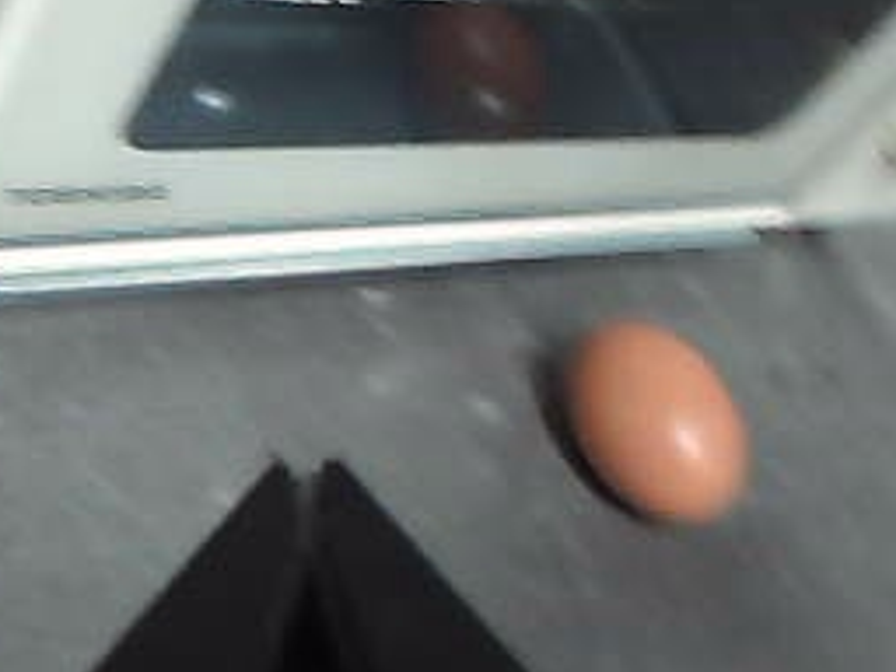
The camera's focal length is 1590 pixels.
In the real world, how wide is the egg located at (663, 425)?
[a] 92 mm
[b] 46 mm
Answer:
[b] 46 mm
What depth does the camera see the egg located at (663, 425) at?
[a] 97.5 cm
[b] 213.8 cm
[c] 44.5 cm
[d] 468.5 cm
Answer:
[c] 44.5 cm
